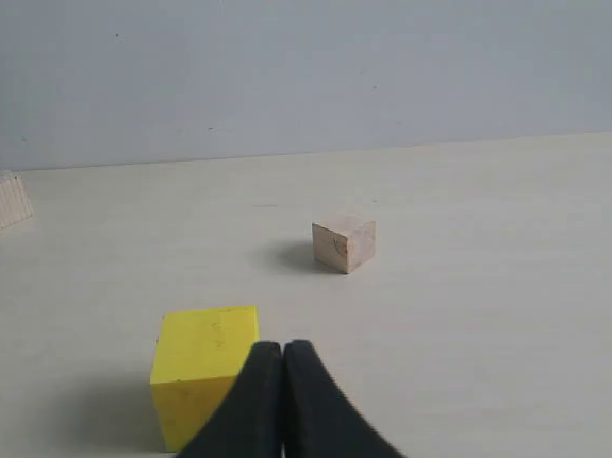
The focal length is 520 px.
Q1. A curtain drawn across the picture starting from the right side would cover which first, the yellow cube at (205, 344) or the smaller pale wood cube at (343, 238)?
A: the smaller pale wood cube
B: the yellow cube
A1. A

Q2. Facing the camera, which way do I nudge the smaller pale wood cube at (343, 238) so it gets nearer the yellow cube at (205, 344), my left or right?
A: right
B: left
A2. A

